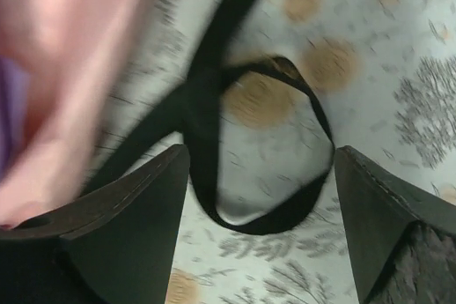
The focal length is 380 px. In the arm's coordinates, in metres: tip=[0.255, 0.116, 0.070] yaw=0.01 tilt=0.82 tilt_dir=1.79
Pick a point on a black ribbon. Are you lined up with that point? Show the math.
Black ribbon: pixel (186, 113)
Where the gripper would land, going straight down: (290, 129)
Error right in the picture ≈ -0.063 m
Error up in the picture ≈ 0.010 m
Picture right, in the arm's axes = (cos(yaw), sin(yaw)) = (cos(0.01), sin(0.01)) = (1.000, 0.010)
Picture up, in the arm's axes = (-sin(yaw), cos(yaw)) = (-0.010, 1.000)
Move = error right * picture right + error up * picture up = -0.063 * (1.000, 0.010) + 0.010 * (-0.010, 1.000) = (-0.063, 0.009) m
Target = tip + move = (0.255, 0.116) + (-0.063, 0.009) = (0.192, 0.125) m
Length of the move = sqrt((-0.063)^2 + 0.009^2) = 0.064 m
Lined up (within 0.02 m)? 0.064 >= 0.02, so no
